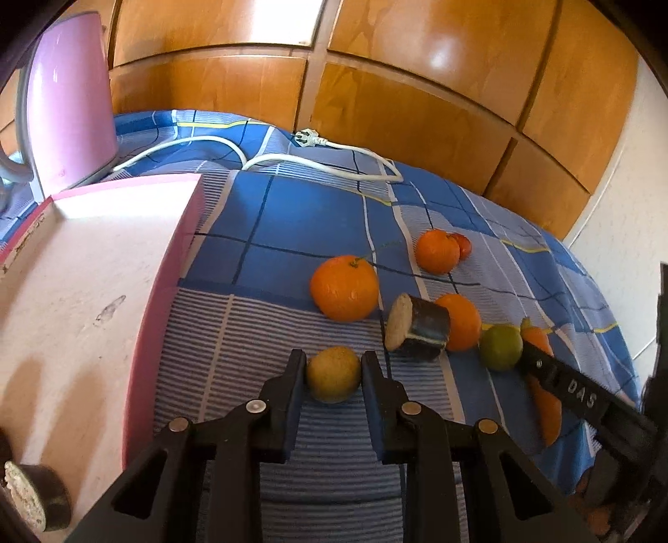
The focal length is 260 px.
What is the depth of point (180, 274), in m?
0.140
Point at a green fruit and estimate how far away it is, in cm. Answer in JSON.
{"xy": [500, 347], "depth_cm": 13.9}
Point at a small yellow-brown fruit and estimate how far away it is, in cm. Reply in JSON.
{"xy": [334, 374], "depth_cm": 10.6}
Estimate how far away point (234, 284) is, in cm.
14.8
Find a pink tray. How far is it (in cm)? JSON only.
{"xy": [164, 293], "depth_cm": 10.9}
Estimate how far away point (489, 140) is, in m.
0.350
